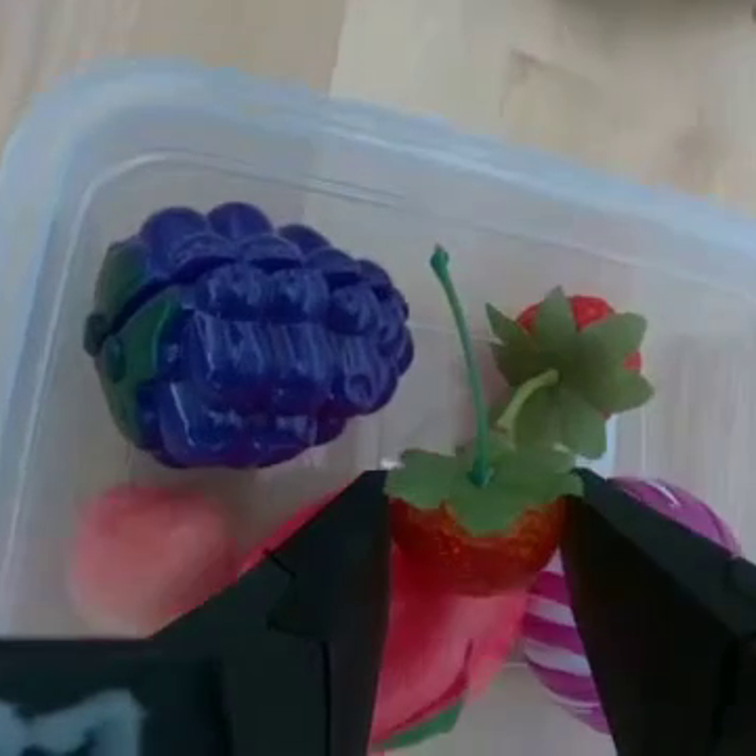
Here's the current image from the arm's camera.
Input: Does moving the small red berry at (465, 542) to where the green cap at (576, 349) is mean moving it farther from the camera or closer to the camera?
Output: farther
Input: So in this shot, is the dark blue-purple fruit at (248, 332) right or left of the green cap at (576, 349)?
Output: left
Input: With this view, which vertical direction should the gripper go to avoid bumping into the green cap at (576, 349)?
Output: down
Input: Is moving the gripper left a move toward the magenta striped fruit at (559, 643)? (Y/N)
Output: N
Input: For the small red berry at (465, 542) to end up at the dark blue-purple fruit at (248, 332), does it shift right or left?
Output: left
Input: down or up in the image to keep the gripper away from the dark blue-purple fruit at (248, 332)?
Output: down
Input: Quick one: down or up in the image to get the gripper lined up with the magenta striped fruit at (559, 643)?
Output: down
Input: Is the green cap at (576, 349) down or up from the small red berry at (465, 542), going by the image?
Output: up
